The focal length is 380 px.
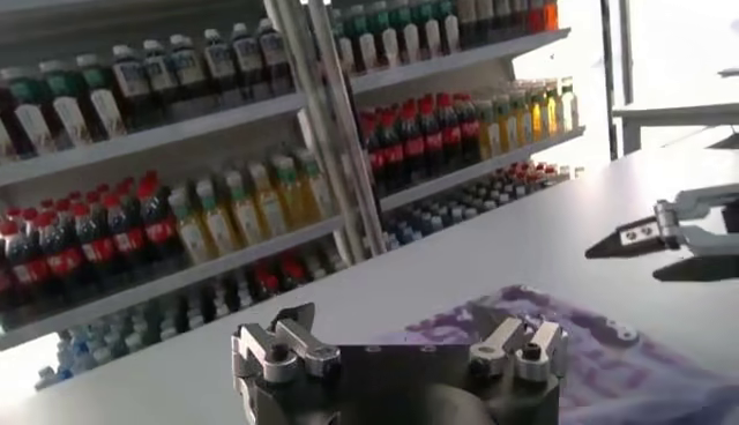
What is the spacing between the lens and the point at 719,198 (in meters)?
0.24

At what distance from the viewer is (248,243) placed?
3.478 feet

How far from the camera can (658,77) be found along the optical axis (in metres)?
2.25

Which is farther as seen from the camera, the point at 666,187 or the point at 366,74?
the point at 366,74

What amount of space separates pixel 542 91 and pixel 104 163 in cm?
146.9

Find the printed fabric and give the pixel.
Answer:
[602, 351]

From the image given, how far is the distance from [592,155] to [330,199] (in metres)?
1.13

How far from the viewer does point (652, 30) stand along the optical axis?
7.193 ft

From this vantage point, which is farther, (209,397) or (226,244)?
(226,244)

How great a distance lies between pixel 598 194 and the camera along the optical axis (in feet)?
2.08

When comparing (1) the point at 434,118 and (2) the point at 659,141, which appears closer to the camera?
(1) the point at 434,118

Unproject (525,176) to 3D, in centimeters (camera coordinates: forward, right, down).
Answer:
(140.2, 57.7, -15.6)

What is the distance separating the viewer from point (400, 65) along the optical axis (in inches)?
45.27

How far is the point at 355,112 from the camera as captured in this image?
1.00m

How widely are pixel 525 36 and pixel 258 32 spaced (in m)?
0.87

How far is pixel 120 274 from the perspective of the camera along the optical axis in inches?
37.91

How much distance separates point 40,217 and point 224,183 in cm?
43.2

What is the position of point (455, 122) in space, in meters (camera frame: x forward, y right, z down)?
(1.227, 0.277, -0.307)
